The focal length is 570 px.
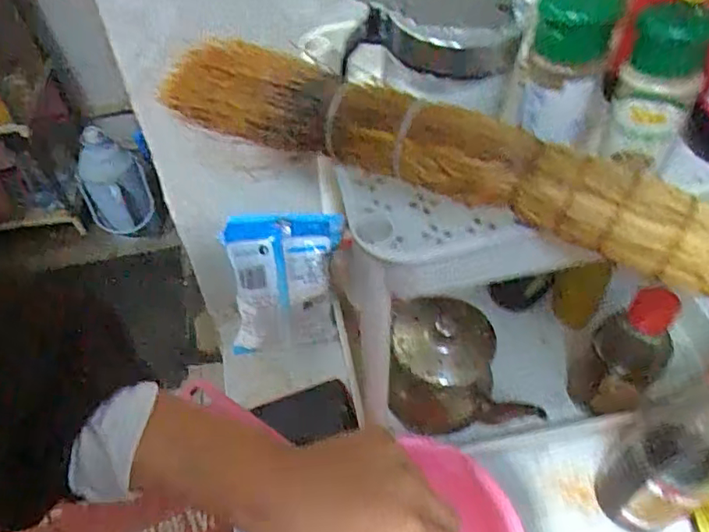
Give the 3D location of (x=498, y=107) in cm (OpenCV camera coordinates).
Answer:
(8.4, -9.3, 33.7)

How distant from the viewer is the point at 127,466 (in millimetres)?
284

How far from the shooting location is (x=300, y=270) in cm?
52.5

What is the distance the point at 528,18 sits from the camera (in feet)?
0.981

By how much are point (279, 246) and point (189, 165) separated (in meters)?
0.108

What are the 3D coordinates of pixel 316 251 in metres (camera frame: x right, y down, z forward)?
(-0.036, -0.013, 0.520)

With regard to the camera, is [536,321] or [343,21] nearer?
[343,21]

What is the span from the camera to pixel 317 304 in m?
0.541

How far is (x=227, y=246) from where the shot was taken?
0.510 m

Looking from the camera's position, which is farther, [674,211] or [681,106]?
[681,106]

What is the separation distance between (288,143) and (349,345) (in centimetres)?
29.8

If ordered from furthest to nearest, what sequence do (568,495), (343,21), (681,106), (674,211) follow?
(568,495)
(343,21)
(681,106)
(674,211)

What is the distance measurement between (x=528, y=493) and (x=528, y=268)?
0.290 m

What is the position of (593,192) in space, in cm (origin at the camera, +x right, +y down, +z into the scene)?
(10.1, -3.1, 24.6)

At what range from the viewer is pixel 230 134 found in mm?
326

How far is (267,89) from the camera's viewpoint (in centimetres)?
30.0

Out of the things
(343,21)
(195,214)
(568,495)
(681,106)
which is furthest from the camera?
(195,214)

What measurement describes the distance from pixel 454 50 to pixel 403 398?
0.957ft

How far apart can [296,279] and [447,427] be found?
7.37 inches

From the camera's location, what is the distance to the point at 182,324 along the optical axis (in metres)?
0.616

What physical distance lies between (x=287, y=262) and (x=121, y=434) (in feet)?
0.862

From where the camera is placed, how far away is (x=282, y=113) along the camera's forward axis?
29.7 cm

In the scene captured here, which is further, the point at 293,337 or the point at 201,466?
the point at 293,337
